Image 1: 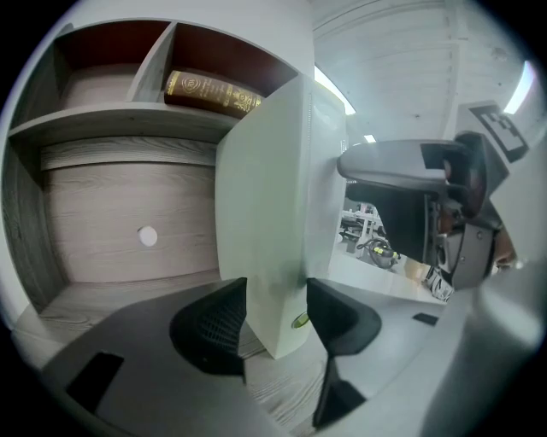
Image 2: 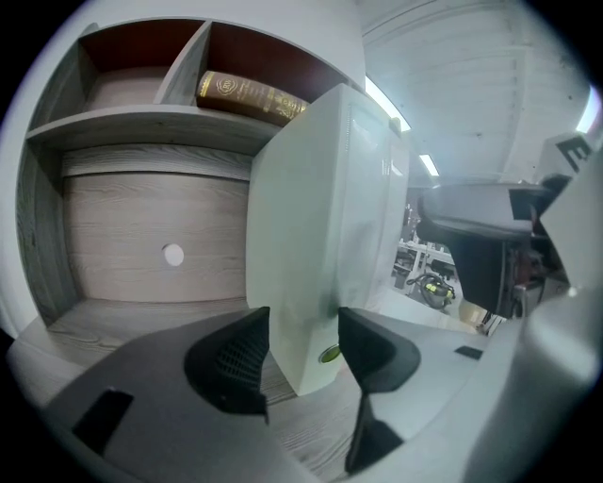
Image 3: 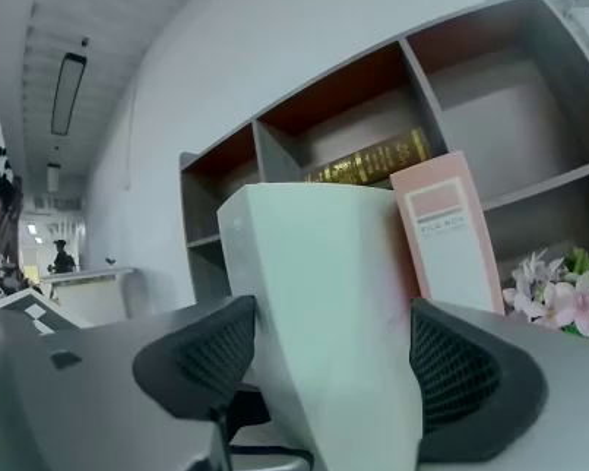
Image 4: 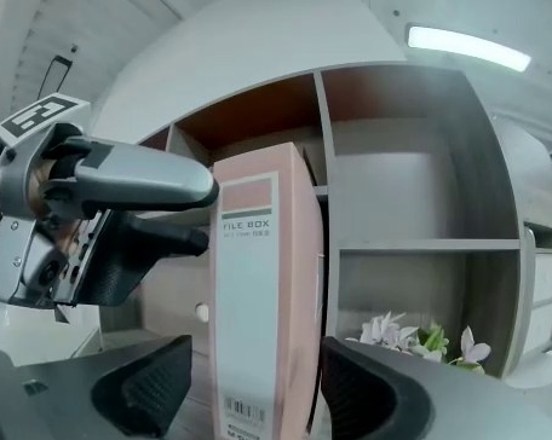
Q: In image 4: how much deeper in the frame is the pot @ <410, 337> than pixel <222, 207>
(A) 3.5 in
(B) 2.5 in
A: B
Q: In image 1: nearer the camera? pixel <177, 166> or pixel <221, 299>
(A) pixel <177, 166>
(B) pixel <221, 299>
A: B
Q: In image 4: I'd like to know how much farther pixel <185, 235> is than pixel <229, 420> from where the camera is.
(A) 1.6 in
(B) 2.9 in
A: B
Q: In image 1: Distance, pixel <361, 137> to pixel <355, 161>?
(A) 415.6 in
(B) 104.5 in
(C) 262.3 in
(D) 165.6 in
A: D
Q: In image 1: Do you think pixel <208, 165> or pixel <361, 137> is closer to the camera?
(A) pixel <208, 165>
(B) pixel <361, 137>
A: A
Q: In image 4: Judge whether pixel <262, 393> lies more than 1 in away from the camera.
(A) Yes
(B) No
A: A
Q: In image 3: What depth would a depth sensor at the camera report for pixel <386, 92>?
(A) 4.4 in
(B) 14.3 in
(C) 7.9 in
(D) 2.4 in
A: B
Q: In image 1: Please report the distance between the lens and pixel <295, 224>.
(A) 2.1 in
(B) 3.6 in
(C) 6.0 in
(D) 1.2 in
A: B
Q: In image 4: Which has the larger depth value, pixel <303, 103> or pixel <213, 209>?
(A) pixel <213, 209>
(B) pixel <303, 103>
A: B
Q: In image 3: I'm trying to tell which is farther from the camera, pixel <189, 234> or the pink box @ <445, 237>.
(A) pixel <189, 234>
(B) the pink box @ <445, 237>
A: A
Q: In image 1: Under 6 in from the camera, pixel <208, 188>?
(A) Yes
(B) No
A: B
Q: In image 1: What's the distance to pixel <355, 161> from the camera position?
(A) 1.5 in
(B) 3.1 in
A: B
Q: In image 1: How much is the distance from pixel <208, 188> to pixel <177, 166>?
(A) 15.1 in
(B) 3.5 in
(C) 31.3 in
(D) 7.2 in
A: B
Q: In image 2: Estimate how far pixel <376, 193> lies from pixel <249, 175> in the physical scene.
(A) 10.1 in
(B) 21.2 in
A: A
